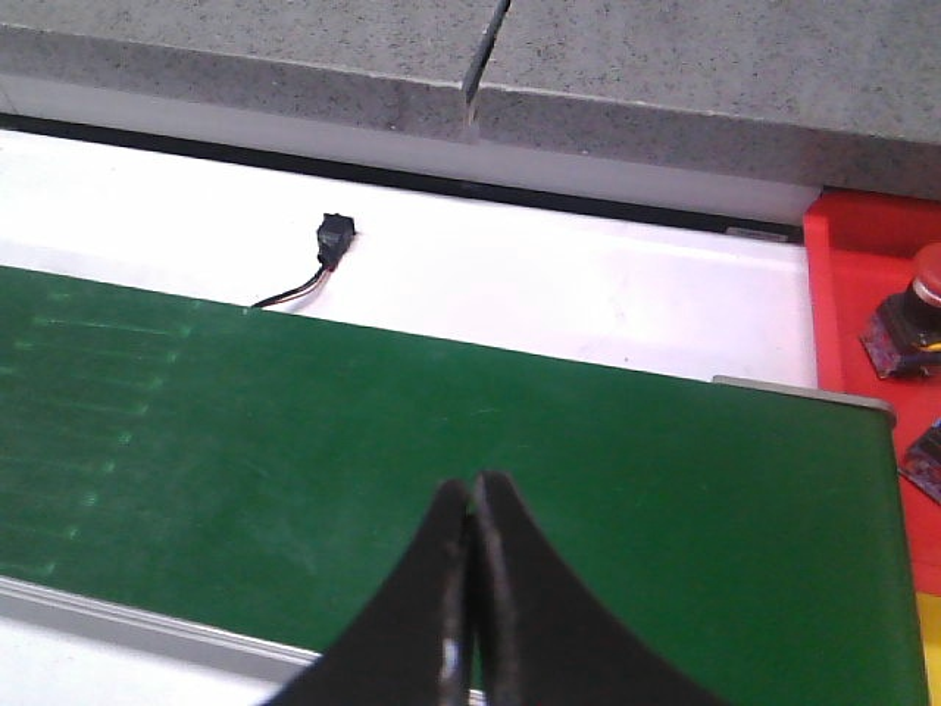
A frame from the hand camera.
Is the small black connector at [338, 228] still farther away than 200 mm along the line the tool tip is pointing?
Yes
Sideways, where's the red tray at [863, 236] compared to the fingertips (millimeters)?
242 mm right
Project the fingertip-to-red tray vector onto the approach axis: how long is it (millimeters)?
About 351 mm
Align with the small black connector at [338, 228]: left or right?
Left
